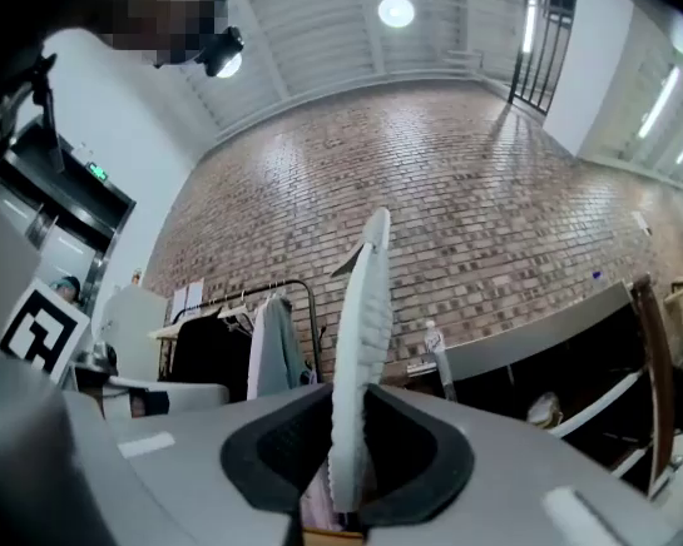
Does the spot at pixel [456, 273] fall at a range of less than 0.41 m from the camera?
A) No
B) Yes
A
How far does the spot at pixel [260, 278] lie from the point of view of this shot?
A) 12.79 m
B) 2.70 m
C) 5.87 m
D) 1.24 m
D
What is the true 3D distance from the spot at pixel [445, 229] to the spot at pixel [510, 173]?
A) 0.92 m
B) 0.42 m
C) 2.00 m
A
